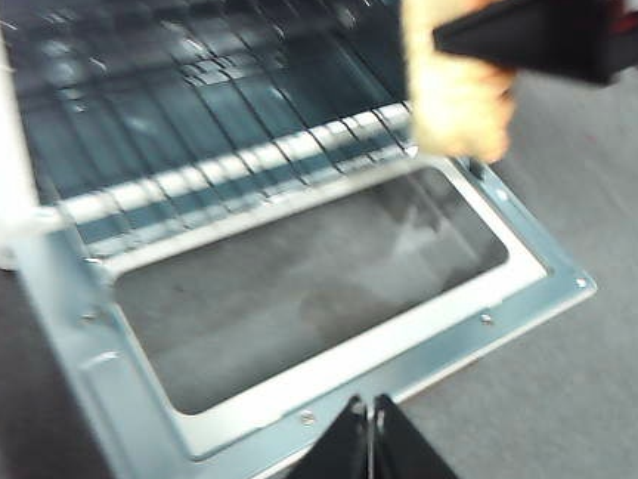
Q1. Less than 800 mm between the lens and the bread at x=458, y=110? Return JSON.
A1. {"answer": true}

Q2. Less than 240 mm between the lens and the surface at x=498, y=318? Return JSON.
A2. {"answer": false}

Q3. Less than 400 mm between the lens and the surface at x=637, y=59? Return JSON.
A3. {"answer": true}

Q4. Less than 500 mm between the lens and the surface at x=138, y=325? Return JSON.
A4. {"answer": true}

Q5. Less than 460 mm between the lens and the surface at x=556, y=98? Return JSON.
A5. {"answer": false}

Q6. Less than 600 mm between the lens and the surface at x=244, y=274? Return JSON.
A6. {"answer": true}

